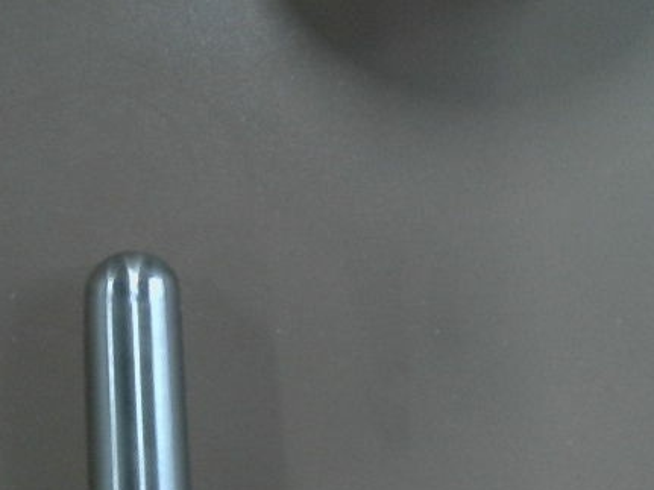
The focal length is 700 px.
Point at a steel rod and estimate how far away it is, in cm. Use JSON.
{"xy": [135, 431], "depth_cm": 17.0}
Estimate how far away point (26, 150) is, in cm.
19.7
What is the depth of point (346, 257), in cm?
20.1
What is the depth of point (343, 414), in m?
0.20
